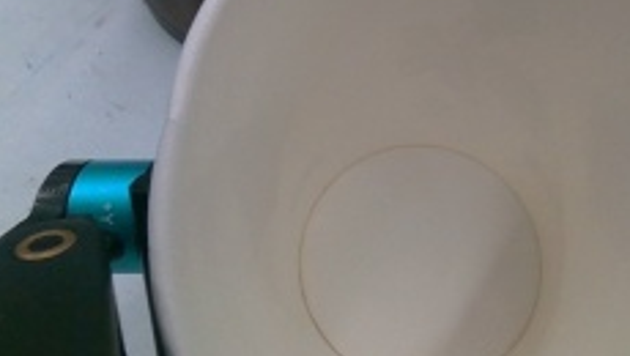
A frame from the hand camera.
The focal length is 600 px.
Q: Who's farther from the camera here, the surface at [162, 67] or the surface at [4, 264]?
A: The surface at [162, 67]
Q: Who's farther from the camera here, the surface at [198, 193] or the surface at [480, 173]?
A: The surface at [480, 173]
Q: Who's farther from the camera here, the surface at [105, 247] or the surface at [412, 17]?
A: The surface at [412, 17]
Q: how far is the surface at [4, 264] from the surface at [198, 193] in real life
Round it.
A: 2 centimetres
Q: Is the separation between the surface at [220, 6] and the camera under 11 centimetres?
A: Yes
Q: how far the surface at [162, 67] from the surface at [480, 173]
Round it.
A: 13 centimetres
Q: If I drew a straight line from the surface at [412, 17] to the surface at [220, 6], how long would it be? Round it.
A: 4 centimetres
